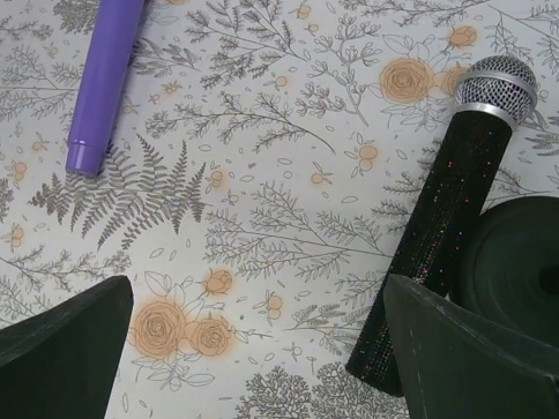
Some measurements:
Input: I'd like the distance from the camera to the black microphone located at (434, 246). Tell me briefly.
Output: About 281 mm from the camera.
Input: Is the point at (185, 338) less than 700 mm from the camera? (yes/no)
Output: Yes
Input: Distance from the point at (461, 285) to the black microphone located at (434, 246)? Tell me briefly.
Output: Roughly 29 mm.
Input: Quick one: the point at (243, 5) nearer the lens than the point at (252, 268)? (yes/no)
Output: No
